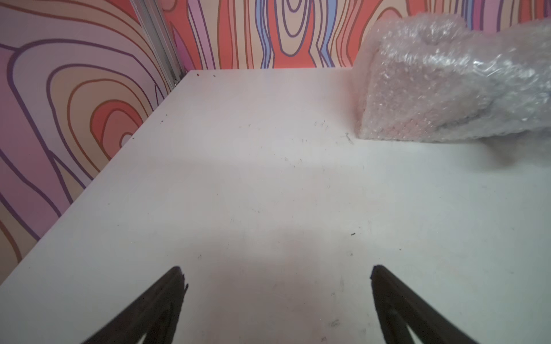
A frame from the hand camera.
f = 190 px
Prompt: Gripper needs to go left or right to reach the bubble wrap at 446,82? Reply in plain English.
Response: With the gripper as reference, the bubble wrap at 446,82 sits to the right.

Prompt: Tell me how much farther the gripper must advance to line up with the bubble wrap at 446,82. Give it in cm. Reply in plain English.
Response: The along-axis distance from the fingertips to the bubble wrap at 446,82 works out to 11.7 centimeters.

